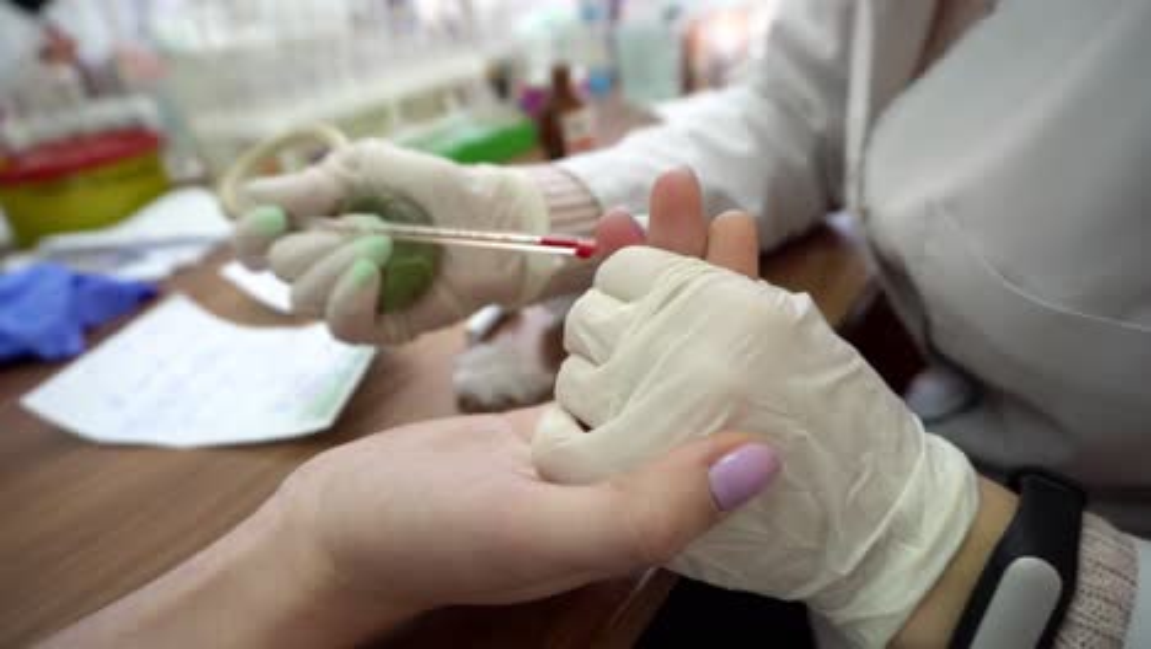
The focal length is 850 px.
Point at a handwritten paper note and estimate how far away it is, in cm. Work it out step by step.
Pixel: (202, 382)
Endpoints: (23, 399), (367, 367)
Apparent size = √((367 - 23)² + (399 - 367)²) = 345 px
Physical size ≈ 17.2 cm
Distance = focal length × physical size / apparent size = 850 × 17.2 / 345 = 42.4 cm
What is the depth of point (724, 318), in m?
0.255
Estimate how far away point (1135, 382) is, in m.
0.312
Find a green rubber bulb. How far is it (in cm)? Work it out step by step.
Pixel: (404, 254)
Endpoints: (387, 197), (414, 303)
Apparent size = √((414 - 387)² + (303 - 197)²) = 109 px
Physical size ≈ 4.9 cm
Distance = focal length × physical size / apparent size = 850 × 4.9 / 109 = 38.2 cm
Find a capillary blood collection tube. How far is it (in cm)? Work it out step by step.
Pixel: (470, 237)
Endpoints: (311, 224), (593, 249)
Apparent size = √((593 - 311)² + (249 - 224)²) = 283 px
Physical size ≈ 11.3 cm
Distance = focal length × physical size / apparent size = 850 × 11.3 / 283 = 33.9 cm
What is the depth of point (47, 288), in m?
0.494
